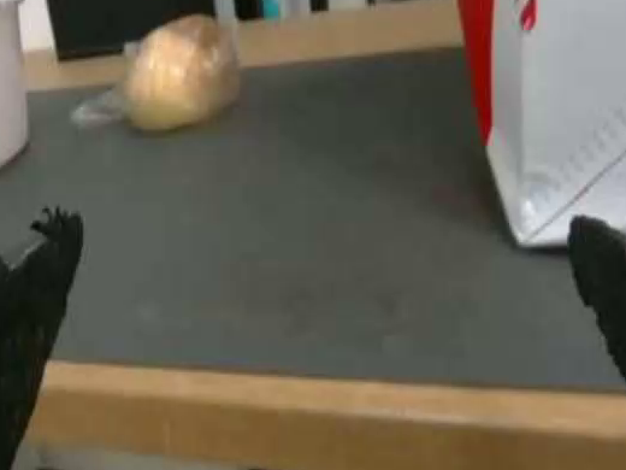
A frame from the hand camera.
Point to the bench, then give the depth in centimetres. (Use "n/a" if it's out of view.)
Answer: [326, 427], 23.4 centimetres
